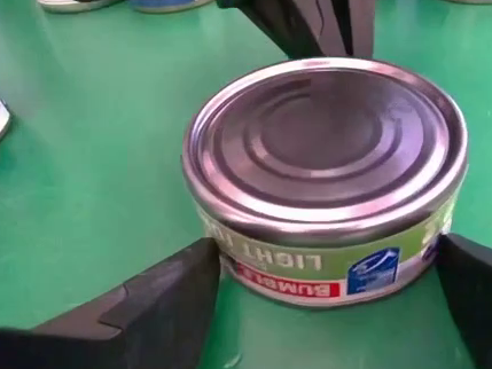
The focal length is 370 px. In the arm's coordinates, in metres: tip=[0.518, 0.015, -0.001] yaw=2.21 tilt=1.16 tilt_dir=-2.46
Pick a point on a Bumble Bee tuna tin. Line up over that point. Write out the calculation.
Bumble Bee tuna tin: at (327, 175)
Where the gripper would land: (333, 251)
Offset right in the image ≈ -0.001 m
Offset up in the image ≈ 0.003 m
Image right, in the arm's axes = (cos(yaw), sin(yaw)) = (cos(2.21), sin(2.21)) = (-0.597, 0.803)
Image up, in the arm's axes = (-sin(yaw), cos(yaw)) = (-0.803, -0.597)
Move = offset right * image right + offset up * image up = -0.001 * (-0.597, 0.803) + 0.003 * (-0.803, -0.597) = (-0.002, -0.003) m
Target = tip + move = (0.518, 0.015) + (-0.002, -0.003) = (0.516, 0.012) m
Distance to move = sqrt((-0.002)^2 + (-0.003)^2) = 0.004 m
Already lined up (within 0.02 m)? 0.004 < 0.02, so yes
